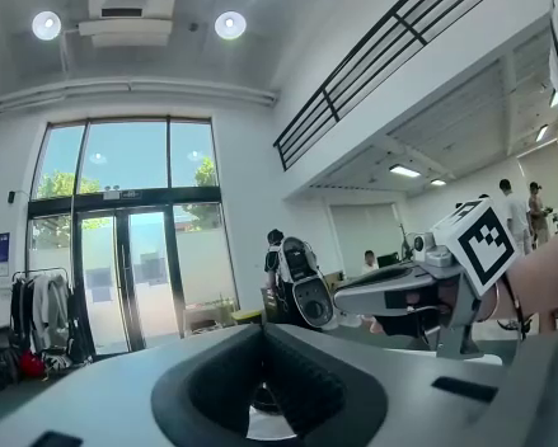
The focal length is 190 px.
Operator: Depth reading at the spot at pixel [219, 254]?
Robot: Approximately 3.80 meters.
Operator: how far away is the spot at pixel [337, 149] from the camera in this shot
Robot: Close to 3.22 meters.
Operator: Measure how much further back the spot at pixel [258, 122] is relative to the spot at pixel [125, 217].
Robot: 1.81 meters, approximately.
Operator: I want the depth gap: how far behind the spot at pixel [352, 141] is the spot at pixel [273, 123]?
Robot: 2.16 meters.
Operator: Depth reading at the spot at pixel [162, 227]?
Robot: I'd estimate 3.38 meters.
